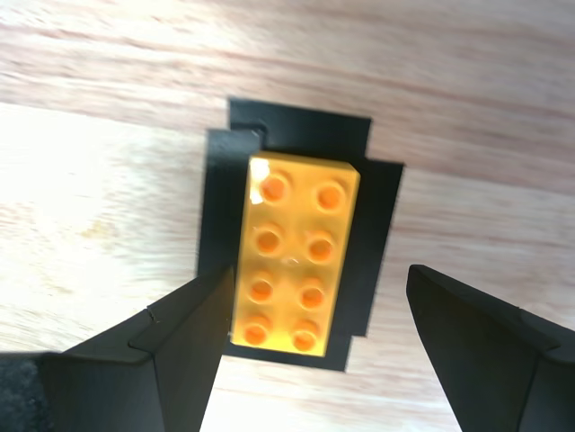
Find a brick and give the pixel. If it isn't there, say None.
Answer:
column 292, row 253
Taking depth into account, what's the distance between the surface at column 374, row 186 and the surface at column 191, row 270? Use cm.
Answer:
distance from the surface at column 374, row 186 to the surface at column 191, row 270 is roughly 7.8 centimetres
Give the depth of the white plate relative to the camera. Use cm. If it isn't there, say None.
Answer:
None
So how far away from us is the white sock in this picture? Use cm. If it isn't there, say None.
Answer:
None
